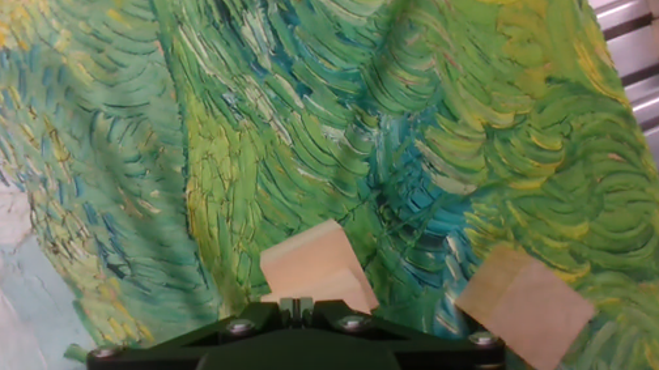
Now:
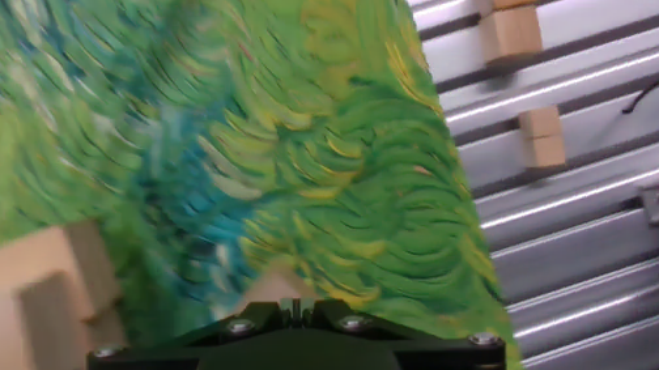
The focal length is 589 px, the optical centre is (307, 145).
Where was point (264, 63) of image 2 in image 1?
[469, 69]
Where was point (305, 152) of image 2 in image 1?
[511, 148]
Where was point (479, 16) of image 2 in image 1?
[651, 16]
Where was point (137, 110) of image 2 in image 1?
[362, 120]
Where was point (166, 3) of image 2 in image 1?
[384, 21]
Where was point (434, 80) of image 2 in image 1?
[619, 75]
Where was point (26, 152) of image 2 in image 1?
[266, 165]
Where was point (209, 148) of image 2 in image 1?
[426, 150]
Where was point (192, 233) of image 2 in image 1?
[419, 228]
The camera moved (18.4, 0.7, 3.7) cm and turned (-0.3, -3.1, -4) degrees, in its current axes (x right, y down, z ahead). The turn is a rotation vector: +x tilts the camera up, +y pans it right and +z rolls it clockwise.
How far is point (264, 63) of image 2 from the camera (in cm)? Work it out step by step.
Same point in image 1: (469, 69)
Lens distortion: small
Corrected for the turn = (469, 69) rotated by (0.3, 3.1, 4) degrees = (509, 77)
Shift in x = 509 - 264 = 245 px
Pixels from centre = 509 - 307 = 202 px
Depth = (focal length · move right - pixels from centre · move ahead) / shift = (589 · 18.4 - 202 · 3.7) / 245 = (10837.6 - 747.4) / 245 = 10090.2 / 245 = 41.2 cm
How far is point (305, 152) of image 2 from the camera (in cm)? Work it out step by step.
Same point in image 1: (511, 148)
Lens distortion: small
Corrected for the turn = (511, 148) rotated by (0.3, 3.1, 4) degrees = (547, 161)
Shift in x = 547 - 305 = 242 px
Pixels from centre = 547 - 307 = 240 px
Depth = (focal length · move right - pixels from centre · move ahead) / shift = (589 · 18.4 - 240 · 3.7) / 242 = (10837.6 - 888) / 242 = 9949.6 / 242 = 41.1 cm
